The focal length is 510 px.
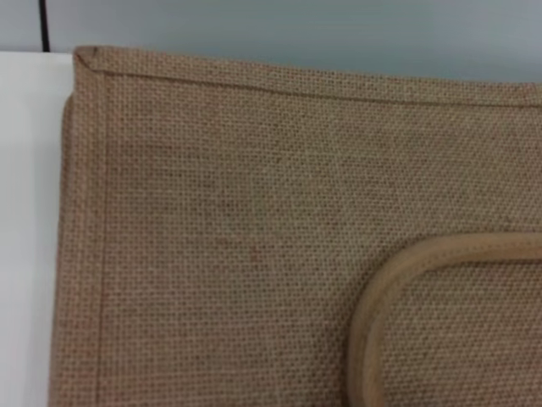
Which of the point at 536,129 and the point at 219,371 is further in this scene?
the point at 536,129

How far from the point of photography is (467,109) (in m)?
0.275

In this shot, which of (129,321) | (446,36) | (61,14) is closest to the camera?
(129,321)

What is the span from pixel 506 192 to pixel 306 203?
0.105 meters

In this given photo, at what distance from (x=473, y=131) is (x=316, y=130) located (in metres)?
0.085

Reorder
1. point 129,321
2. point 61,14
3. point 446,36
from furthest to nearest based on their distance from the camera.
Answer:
1. point 446,36
2. point 61,14
3. point 129,321

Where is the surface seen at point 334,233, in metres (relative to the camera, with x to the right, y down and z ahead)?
(0.031, 0.013, 0.232)

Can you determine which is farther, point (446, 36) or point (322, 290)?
point (446, 36)

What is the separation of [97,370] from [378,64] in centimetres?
21.1

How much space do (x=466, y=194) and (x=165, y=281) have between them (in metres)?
0.150

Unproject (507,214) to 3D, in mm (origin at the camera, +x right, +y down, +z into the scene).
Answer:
(119, 4, 256)

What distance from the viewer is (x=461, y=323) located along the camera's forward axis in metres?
0.230

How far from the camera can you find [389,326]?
22.3cm

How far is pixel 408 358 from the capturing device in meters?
0.220

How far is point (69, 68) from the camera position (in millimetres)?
248

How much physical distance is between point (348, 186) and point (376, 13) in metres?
0.094

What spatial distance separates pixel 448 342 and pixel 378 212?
64 millimetres

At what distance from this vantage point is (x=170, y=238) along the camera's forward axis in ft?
0.708

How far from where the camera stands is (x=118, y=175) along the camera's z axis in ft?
0.722

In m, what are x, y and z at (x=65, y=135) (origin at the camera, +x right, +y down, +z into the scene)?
(-0.086, -0.030, 0.224)

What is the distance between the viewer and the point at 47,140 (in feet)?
0.774

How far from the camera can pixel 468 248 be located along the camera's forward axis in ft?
0.782

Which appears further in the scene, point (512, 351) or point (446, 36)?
point (446, 36)
